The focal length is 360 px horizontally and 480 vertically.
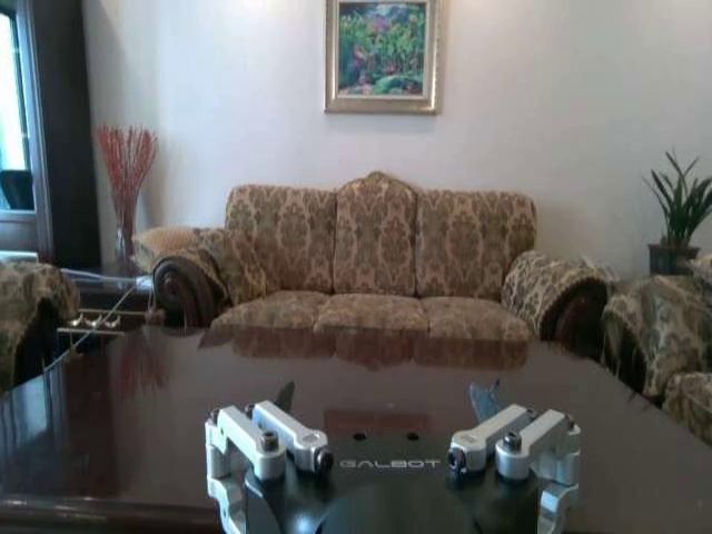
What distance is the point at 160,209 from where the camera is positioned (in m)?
2.769

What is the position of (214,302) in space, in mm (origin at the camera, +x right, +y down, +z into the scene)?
(-766, 114, 1907)

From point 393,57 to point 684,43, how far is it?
194.5cm

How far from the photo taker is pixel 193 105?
268.1 cm

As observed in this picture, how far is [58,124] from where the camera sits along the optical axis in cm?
246.0

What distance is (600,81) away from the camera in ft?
8.113

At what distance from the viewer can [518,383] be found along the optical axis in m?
1.051

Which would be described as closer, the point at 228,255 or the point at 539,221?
the point at 228,255

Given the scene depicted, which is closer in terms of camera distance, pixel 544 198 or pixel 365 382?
pixel 365 382

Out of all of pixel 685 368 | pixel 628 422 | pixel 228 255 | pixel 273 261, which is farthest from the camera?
pixel 273 261

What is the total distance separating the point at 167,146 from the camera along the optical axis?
8.927 ft

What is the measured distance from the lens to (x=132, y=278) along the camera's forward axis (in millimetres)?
2151

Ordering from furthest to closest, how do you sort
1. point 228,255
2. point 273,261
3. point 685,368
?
point 273,261 → point 228,255 → point 685,368

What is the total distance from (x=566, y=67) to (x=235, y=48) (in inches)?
92.11

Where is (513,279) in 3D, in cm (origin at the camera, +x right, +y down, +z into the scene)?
(91.2, 3.0, 214.8)

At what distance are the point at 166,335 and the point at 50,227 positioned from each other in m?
1.756

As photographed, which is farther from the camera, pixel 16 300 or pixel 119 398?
pixel 16 300

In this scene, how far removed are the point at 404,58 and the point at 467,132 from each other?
1.945 ft

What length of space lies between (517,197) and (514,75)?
69.8cm

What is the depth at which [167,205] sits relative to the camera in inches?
108.72

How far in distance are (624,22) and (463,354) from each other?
2365 millimetres

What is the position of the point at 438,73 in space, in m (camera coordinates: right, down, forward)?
(0.554, -1.044, 2.529)

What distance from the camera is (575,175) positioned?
8.314ft
